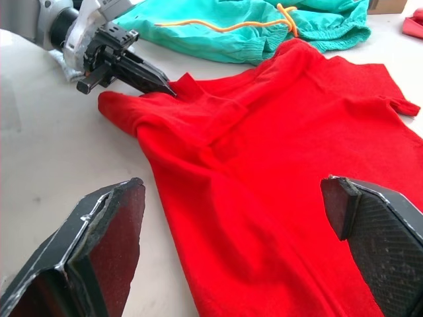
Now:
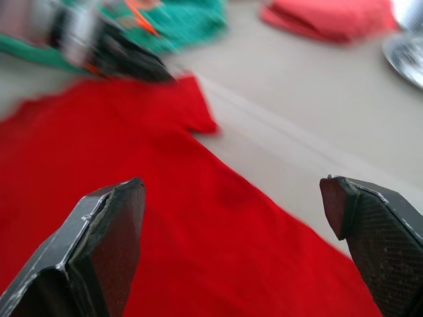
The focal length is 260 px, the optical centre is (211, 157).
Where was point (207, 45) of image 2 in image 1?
[345, 50]
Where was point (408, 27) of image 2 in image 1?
out of view
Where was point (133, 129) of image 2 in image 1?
[284, 114]
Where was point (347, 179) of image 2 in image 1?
on the gripper
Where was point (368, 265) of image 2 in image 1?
on the gripper
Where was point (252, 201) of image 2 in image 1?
out of view
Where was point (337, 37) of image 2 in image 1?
out of view
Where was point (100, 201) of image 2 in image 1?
on the gripper
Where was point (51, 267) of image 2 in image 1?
on the gripper
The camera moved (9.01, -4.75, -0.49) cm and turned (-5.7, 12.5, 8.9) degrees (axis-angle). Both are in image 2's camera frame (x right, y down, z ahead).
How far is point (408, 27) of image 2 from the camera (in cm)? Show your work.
Same point in image 1: out of view, so can't triangulate
Estimated depth ≈ 45.1 cm
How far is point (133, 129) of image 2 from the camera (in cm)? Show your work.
Same point in image 1: (284, 114)
Lens distortion: small
Without the rotation = (284, 114) rotated by (5.7, -12.5, -8.9) degrees = (217, 82)
Shift in x = 217 - 133 = 84 px
Pixels from centre = 217 - 211 = 6 px
Depth = (focal length · move right - pixels from centre · move ahead) / shift = (260 · 9.01 - 6 · (-0.49)) / 84 = (2342.6 - (-2.94)) / 84 = 2345.54 / 84 = 27.9 cm
